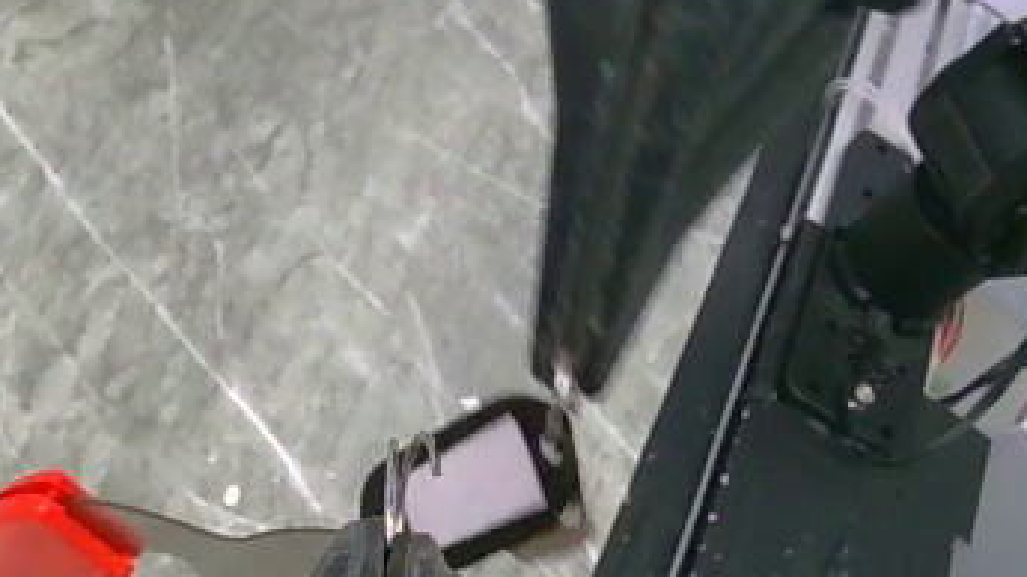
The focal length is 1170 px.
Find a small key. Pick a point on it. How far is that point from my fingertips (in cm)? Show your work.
Where the fingertips would meet: pixel (393, 556), depth ≈ 14.9 cm
Small key: pixel (498, 486), depth ≈ 17.5 cm
Ahead = object depth - fingertip depth = 17.5 - 14.9 = 2.6 cm
Right of the fingertips ≈ 1.5 cm
Down from the fingertips ≈ -0.7 cm
Total distance = √(ahead² + right² + down²) = √(2.6² + 1.5² + (-0.7)²) = 3.1 cm
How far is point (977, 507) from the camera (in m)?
0.540
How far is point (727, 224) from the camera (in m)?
0.575
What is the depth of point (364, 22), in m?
0.548
